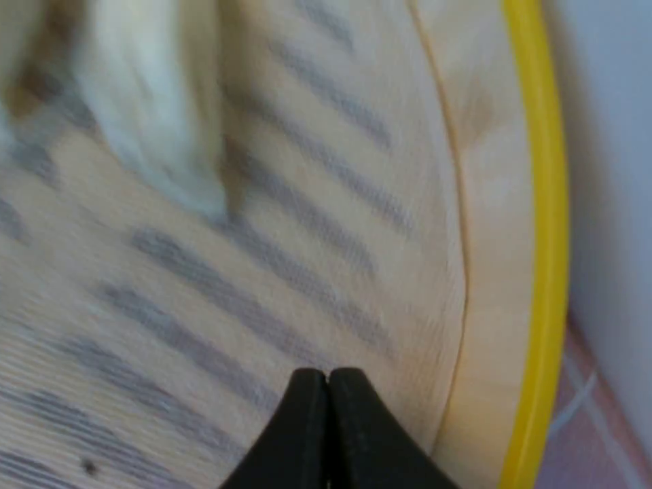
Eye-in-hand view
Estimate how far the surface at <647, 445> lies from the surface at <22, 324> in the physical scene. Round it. 18 centimetres
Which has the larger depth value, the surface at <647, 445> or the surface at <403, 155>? The surface at <647, 445>
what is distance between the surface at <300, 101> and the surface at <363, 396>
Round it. 8 centimetres
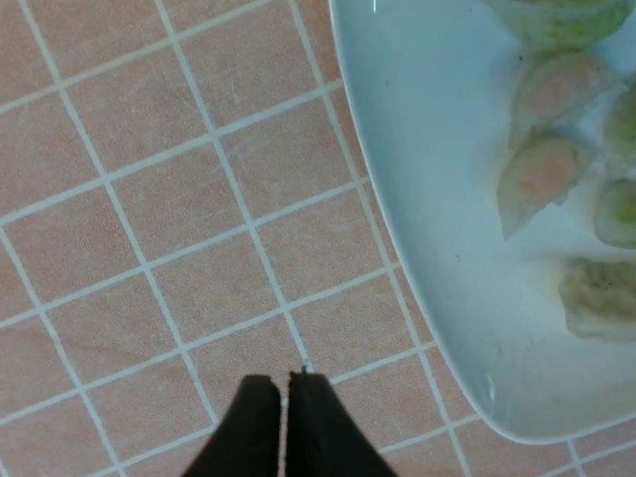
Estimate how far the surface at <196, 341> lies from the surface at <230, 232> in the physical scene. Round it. 5 centimetres
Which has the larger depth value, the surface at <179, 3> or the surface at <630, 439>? The surface at <630, 439>
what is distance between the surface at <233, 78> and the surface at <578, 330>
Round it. 17 centimetres
